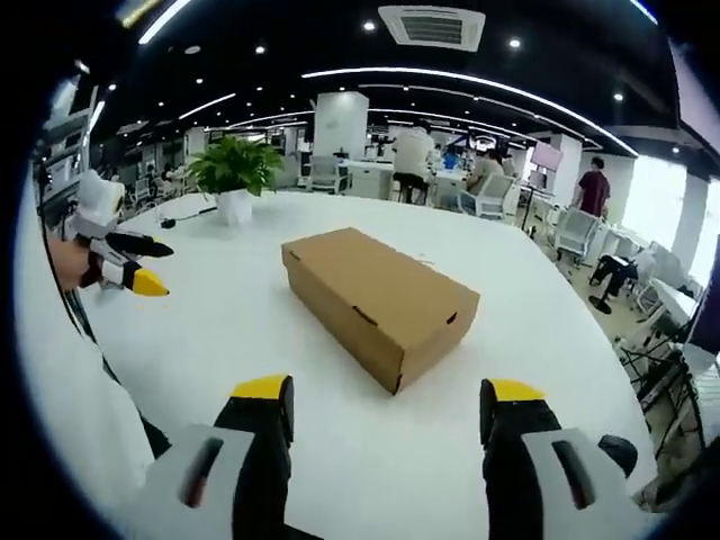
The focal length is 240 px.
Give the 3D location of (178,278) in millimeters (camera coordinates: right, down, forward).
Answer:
(-478, 8, 413)

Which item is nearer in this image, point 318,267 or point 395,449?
point 395,449

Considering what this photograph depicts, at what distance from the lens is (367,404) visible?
0.815 feet

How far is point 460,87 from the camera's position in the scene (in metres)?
3.611

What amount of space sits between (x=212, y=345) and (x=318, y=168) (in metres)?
3.581

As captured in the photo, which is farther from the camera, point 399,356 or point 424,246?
point 424,246

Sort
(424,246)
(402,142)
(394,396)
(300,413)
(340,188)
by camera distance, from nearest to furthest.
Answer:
(300,413) < (394,396) < (424,246) < (402,142) < (340,188)

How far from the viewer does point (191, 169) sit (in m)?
0.572

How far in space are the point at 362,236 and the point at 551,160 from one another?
377.0 cm

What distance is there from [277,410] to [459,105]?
6.800m

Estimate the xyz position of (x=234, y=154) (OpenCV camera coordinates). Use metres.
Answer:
(-0.475, -0.395, 0.597)

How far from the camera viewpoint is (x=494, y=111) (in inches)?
179.03

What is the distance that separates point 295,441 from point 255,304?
0.260 meters

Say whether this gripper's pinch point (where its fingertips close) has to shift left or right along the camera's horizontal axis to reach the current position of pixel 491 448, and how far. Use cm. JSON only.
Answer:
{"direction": "right", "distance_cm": 3.1}

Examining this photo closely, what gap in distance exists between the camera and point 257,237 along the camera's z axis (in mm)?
632

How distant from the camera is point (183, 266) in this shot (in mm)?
460

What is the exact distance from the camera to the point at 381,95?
15.942 feet

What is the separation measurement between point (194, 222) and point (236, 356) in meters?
0.818

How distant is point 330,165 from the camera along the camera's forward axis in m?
3.273

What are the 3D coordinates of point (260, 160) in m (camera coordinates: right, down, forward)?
(-0.404, -0.390, 0.664)

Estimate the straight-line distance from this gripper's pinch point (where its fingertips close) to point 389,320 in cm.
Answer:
11.7

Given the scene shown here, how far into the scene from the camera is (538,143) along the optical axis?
8.157 feet

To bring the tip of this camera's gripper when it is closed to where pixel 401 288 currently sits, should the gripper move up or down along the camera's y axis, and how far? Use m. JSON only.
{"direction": "up", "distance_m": 0.038}

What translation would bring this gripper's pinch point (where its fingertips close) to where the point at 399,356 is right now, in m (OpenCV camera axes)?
(0.009, 0.023, 0.092)

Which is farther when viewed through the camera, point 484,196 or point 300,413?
point 484,196

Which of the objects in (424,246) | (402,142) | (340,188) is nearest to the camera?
(424,246)

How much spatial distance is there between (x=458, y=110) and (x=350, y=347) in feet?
22.820
